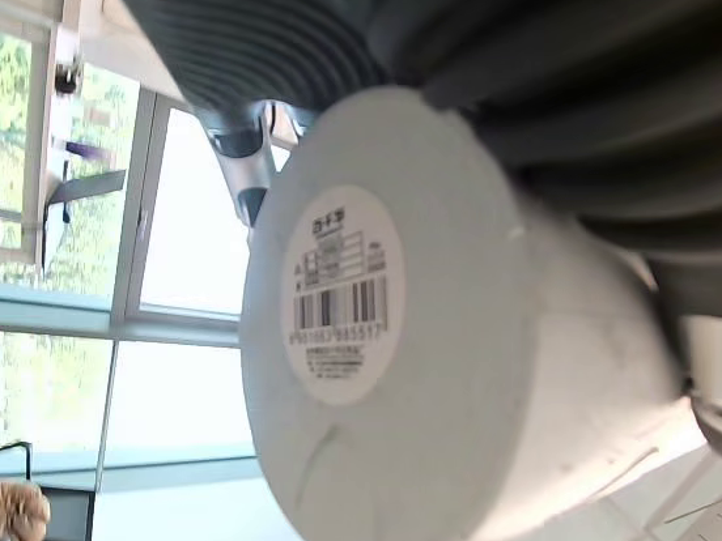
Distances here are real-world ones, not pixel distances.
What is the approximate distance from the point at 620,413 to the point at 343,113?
0.07 meters

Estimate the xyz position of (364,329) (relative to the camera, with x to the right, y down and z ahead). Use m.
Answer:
(0.001, 0.011, 0.073)

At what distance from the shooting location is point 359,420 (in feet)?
0.24

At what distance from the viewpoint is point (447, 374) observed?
0.193 feet

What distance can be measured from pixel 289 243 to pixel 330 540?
0.06 meters

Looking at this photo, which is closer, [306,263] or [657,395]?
[657,395]

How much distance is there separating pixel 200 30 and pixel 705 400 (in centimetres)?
11.8

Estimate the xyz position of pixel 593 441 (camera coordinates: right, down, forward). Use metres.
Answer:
(0.035, 0.026, 0.057)

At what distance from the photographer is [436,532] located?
0.192 ft

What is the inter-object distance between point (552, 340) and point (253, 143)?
11.8cm

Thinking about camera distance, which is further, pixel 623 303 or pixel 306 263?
pixel 306 263

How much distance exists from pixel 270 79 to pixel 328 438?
7.8 centimetres

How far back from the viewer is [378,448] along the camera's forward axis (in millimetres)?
68

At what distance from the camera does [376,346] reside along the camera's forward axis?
0.07 m

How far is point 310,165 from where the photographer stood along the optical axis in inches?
3.49

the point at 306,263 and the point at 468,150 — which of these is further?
the point at 306,263

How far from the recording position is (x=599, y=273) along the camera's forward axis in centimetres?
5.8

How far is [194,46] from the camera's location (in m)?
0.09

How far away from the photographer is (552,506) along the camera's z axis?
0.06 metres

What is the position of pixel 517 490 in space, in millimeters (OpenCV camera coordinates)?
(21, 30, 52)
